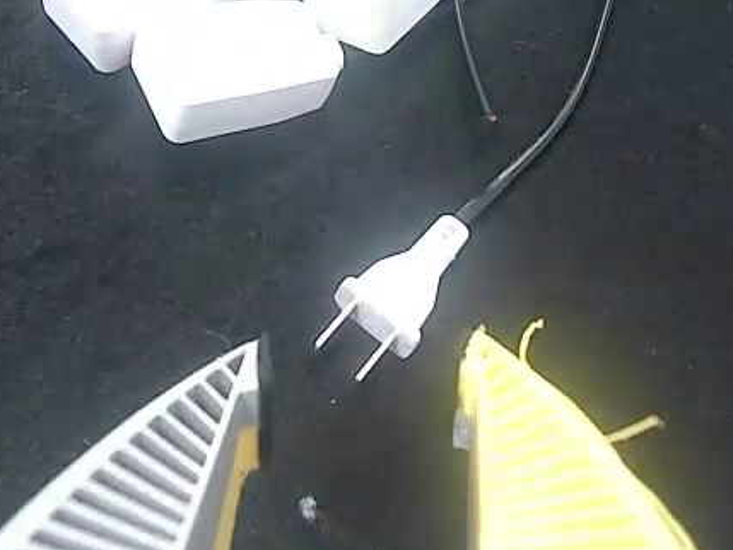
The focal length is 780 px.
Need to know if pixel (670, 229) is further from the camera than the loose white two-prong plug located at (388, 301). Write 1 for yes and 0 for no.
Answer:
1
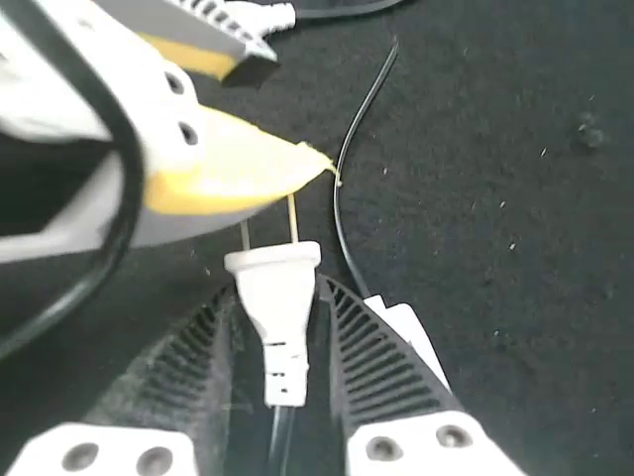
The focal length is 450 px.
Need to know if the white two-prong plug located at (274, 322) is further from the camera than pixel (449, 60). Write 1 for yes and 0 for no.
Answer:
0
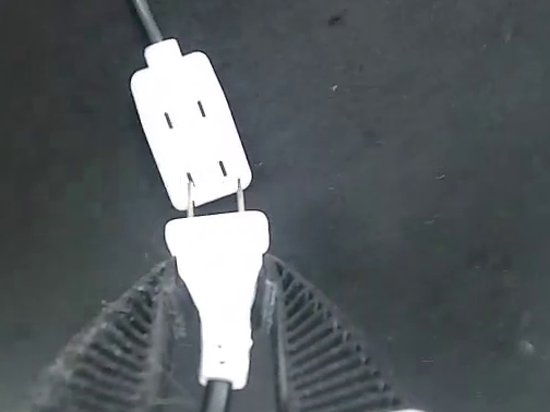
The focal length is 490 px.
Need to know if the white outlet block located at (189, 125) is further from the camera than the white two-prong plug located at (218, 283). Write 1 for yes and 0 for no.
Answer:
1
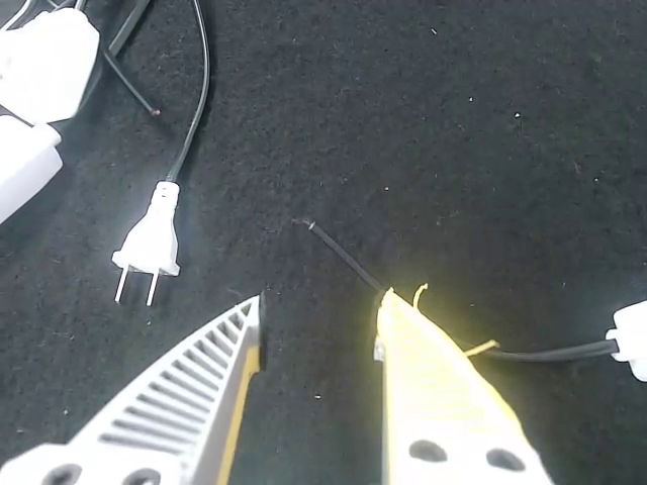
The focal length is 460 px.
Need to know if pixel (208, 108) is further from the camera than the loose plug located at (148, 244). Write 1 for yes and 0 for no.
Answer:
1
